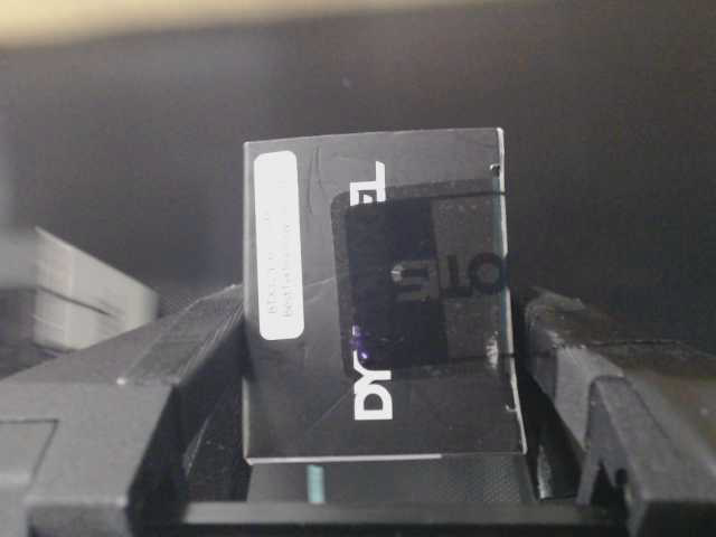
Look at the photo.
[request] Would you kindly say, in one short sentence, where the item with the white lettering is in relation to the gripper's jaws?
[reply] It is between the two jaws of the gripper.
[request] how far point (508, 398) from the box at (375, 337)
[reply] The direct distance between point (508, 398) and the box at (375, 337) works out to 2.5 cm.
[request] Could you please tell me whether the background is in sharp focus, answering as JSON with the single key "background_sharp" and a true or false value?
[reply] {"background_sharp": false}
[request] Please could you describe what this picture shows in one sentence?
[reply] A black box with white lettering and a white label sits between the dark jaws of a gripper, against a blurry dark background with some pale box-like shapes at the left.
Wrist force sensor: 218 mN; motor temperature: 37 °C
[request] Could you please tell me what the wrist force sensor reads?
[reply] 218 mN
